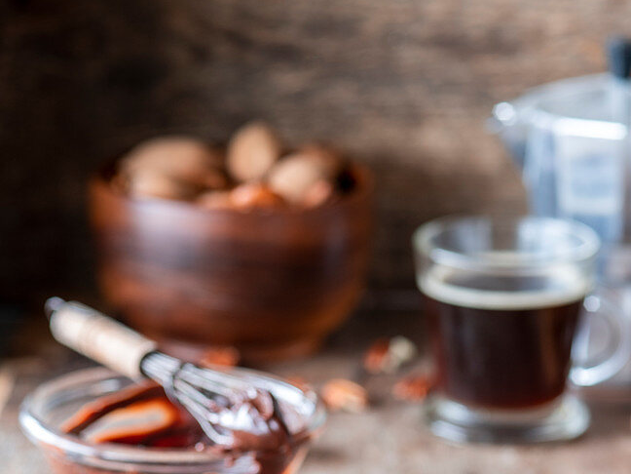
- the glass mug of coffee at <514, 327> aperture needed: 4 in
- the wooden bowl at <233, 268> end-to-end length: 6 in
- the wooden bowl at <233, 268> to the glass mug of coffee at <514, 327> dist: 7 in
